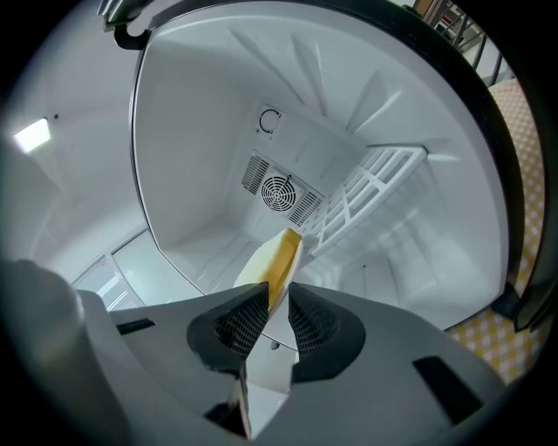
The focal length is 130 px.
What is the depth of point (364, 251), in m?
0.274
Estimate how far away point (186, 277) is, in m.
0.241
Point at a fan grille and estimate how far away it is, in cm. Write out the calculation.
Pixel: (277, 191)
Edges: (273, 177), (284, 211)
Apparent size = sqrt((284 - 273)**2 + (211 - 177)**2) = 36 px
Actual size ~ 7.9 cm
Distance from the camera = focal length * actual size / apparent size = 130 * 7.9 / 36 = 28.5 cm
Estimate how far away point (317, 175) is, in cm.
23.8
